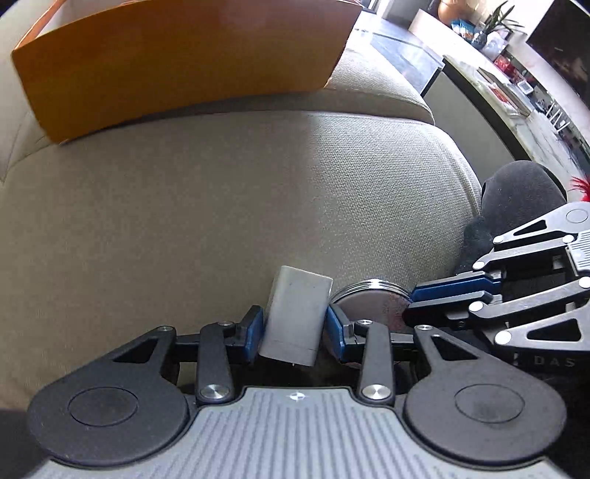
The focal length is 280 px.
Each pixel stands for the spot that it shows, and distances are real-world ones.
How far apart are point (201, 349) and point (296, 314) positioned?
5.9 centimetres

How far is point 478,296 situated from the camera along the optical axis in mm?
120

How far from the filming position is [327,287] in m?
0.138

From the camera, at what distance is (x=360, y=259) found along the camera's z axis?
0.182 meters

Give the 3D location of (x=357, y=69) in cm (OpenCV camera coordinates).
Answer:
(7.7, -22.0, 28.4)

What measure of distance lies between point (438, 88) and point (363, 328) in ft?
2.858

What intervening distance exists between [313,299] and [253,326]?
38 mm

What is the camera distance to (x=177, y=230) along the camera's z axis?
159mm

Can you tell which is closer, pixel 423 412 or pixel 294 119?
pixel 423 412

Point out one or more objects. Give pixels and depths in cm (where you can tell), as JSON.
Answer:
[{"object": "dark-clothed knee", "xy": [516, 199]}, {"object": "orange open box", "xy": [177, 66], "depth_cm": 15.8}, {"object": "beige sofa cushion", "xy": [221, 199], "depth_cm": 17.5}, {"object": "small grey-white rectangular block", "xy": [295, 313], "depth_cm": 13.2}]

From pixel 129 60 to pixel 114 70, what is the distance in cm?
1.3

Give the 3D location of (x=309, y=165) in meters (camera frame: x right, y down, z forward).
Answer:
(0.011, -0.062, 0.206)

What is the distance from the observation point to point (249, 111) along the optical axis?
220 millimetres

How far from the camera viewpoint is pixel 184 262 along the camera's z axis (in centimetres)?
15.2

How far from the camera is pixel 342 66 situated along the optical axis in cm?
27.5

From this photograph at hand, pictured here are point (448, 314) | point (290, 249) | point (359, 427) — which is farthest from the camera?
point (290, 249)

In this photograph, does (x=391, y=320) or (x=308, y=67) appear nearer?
(x=391, y=320)

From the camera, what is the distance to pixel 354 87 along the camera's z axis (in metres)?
0.270
